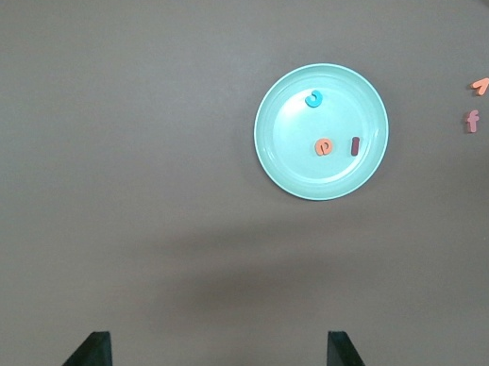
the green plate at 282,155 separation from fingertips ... 0.421 m.
